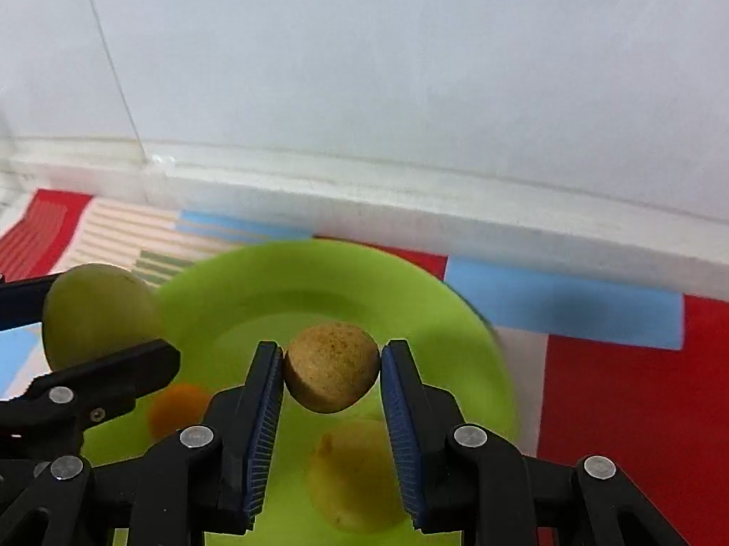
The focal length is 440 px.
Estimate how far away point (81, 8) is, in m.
0.234
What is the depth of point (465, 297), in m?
0.239
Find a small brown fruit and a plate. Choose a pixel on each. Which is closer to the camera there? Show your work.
Small brown fruit: pixel (333, 376), depth ≈ 11.1 cm
Plate: pixel (418, 308), depth ≈ 22.9 cm
Depths: 11.1 < 22.9
Answer: small brown fruit
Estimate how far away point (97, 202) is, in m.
0.337
